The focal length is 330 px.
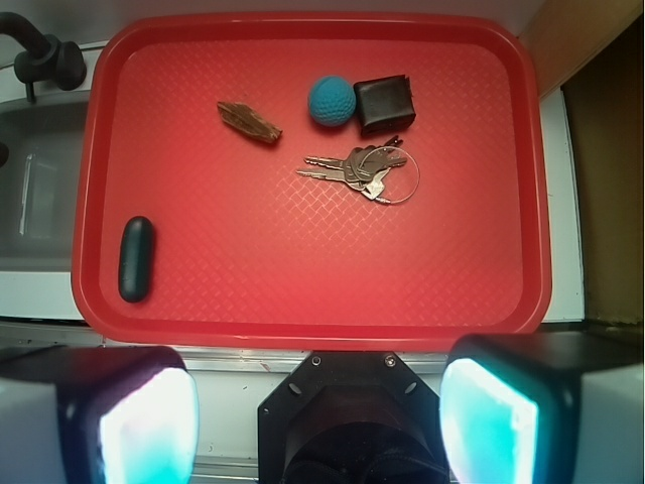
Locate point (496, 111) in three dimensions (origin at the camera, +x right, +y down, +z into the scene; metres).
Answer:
(0.176, -0.126, 0.297)

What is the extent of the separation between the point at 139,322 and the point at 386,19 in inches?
13.77

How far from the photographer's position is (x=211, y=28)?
29.8cm

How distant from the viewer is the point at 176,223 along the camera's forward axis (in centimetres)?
29.2

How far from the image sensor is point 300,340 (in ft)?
0.884

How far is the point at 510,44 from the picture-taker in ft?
0.956

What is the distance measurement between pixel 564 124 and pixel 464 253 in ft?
0.542

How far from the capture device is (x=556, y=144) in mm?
296

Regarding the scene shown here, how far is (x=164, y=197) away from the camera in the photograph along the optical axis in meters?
0.294

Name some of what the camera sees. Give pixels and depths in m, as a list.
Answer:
- black block [385,105]: 0.279 m
- red tray [303,292]: 0.284 m
- blue ball [333,103]: 0.269 m

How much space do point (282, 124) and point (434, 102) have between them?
141 mm

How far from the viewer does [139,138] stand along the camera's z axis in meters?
0.299

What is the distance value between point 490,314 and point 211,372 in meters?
0.245

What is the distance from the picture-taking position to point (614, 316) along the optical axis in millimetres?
253

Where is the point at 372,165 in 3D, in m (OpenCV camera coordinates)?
(0.058, -0.071, 0.291)
